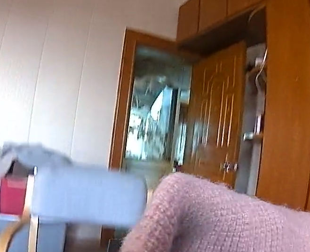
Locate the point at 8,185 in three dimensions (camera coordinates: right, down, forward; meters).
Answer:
(-1.084, 0.413, 1.904)

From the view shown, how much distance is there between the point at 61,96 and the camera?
2529 millimetres

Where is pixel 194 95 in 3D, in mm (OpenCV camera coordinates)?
(437, -345, 3175)

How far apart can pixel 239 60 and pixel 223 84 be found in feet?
1.00

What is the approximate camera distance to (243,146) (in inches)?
94.70

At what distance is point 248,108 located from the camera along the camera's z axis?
7.956ft

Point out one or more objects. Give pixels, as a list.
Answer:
- open doorway (154, 109)

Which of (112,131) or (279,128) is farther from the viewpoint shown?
(112,131)

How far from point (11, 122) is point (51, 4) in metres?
1.21

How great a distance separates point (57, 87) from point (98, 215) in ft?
5.61

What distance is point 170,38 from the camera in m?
3.04

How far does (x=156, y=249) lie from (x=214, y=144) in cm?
264.0

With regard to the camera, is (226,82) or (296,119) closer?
(296,119)

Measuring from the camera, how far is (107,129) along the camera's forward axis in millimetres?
2719

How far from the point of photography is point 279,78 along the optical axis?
166.1 cm

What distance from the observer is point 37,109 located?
95.37 inches

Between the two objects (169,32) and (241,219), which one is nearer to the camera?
(241,219)

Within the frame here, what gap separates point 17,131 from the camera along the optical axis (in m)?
2.33
